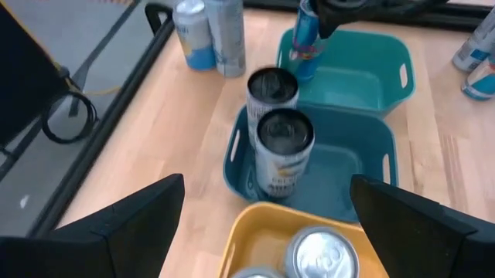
Prompt: Gripper needs to go left or right to reach the silver soda can @ (320,255)? Reply in plain English.
Response: Right, I think.

Prompt: how far is the blue soda can @ (308,43) away from the gripper tips
Reply in plain English.
Response: About 31.0 cm from the blue soda can @ (308,43).

Prompt: Find the left/right offset of the teal tray @ (360,82) relative to the tips of the gripper. Reply in plain English.
Response: It comes to 19.4 cm right.

Prompt: Would you say the blue-marked can @ (189,18) is less than 20 cm from the gripper's fingertips?
Response: no

Prompt: What's the approach distance from the fingertips to the teal tray @ (360,82)? Reply in plain English.
Response: Approx. 37.9 cm.

Prompt: How far forward of the tool tip is the silver soda can @ (320,255), along the tool axis? Reply in plain English.
Response: Approx. 7.0 cm.

